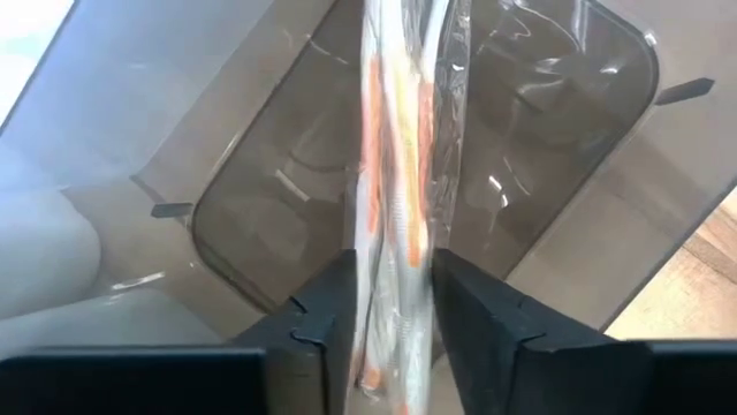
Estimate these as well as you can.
the surface at (473, 274) distance to camera ... 0.086 m
the surface at (470, 208) distance from viewpoint ... 0.147 m
depth reading for the surface at (633, 299) ... 0.142 m
estimated 3D distance, the surface at (633, 299) to the surface at (510, 394) ... 0.113 m
camera depth of the surface at (298, 296) ... 0.076 m
the surface at (510, 394) z distance from camera ... 0.062 m
the surface at (526, 332) depth ... 0.061 m
distance from camera to the surface at (625, 72) ... 0.137 m
